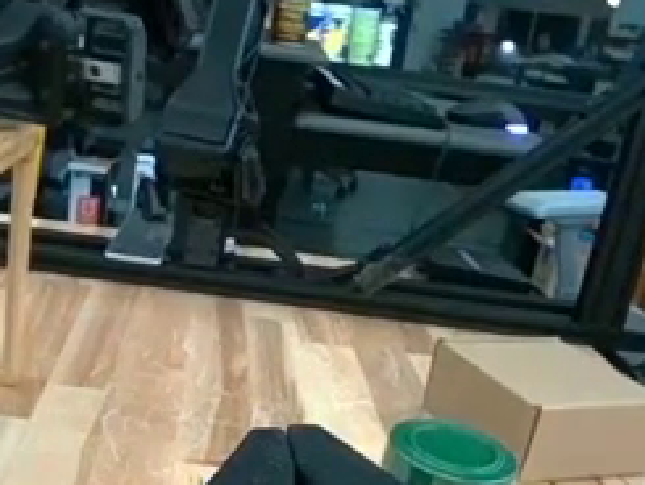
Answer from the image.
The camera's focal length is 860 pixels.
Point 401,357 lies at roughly 68.9 centimeters from the camera.
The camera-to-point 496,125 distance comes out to 128.8 centimeters.
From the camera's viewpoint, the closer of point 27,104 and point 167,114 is point 27,104.
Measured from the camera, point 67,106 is 42.9 centimeters away.
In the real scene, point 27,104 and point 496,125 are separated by 95.8 centimeters, point to point.
